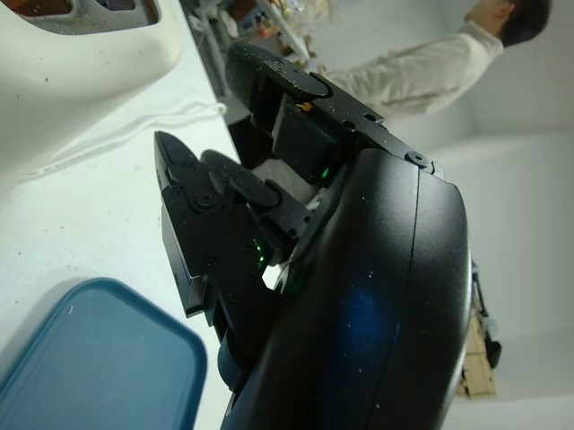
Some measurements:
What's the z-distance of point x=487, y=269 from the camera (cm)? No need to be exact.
339

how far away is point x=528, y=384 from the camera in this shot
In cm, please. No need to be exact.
307

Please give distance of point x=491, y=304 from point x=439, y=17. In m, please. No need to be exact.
3.73

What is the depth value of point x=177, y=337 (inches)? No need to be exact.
11

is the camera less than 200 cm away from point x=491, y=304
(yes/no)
no

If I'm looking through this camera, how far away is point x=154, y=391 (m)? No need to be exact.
0.25

